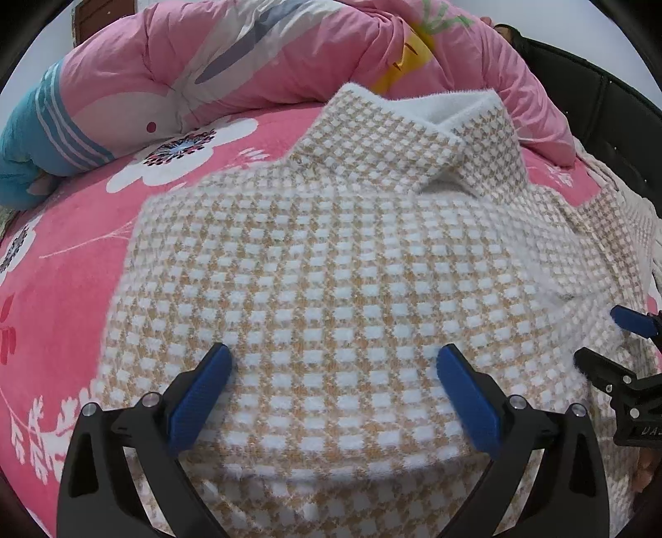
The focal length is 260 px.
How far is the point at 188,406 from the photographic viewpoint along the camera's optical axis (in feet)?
0.220

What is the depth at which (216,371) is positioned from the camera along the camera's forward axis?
8.9 cm

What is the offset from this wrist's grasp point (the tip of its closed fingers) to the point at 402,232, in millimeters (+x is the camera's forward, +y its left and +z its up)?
(9, -41, 61)

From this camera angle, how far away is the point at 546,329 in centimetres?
9.6

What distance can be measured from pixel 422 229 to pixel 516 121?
18.70 inches

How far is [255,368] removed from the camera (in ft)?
0.335

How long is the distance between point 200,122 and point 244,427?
1.593ft

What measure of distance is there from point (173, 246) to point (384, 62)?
0.403 meters

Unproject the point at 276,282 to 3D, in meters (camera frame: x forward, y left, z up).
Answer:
(0.125, 0.027, -0.002)

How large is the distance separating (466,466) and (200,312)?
0.140m

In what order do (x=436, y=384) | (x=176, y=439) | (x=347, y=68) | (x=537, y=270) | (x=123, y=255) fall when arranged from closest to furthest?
(x=176, y=439)
(x=436, y=384)
(x=537, y=270)
(x=123, y=255)
(x=347, y=68)

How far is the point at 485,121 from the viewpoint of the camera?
0.577 ft

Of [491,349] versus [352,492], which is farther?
[491,349]

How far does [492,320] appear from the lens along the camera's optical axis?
4.22 inches

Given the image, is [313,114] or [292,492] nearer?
[292,492]

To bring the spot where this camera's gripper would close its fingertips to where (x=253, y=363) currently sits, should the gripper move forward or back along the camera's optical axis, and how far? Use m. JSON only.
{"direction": "back", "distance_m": 0.027}

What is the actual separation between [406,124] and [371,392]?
0.708ft

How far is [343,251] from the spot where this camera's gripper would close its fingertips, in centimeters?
5.1

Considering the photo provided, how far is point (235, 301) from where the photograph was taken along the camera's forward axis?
118 millimetres

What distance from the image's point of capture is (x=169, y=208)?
0.478ft

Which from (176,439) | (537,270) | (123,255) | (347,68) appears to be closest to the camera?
(176,439)

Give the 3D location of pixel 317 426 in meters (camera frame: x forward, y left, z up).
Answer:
(0.087, 0.005, -0.057)

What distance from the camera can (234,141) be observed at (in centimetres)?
28.1

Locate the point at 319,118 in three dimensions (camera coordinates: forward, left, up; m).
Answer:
(0.197, 0.010, 0.145)

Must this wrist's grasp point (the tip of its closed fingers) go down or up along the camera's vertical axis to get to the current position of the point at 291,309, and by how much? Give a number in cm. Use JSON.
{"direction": "up", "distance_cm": 2.1}

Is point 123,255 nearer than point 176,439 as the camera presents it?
No

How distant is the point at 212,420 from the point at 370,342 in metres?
0.076
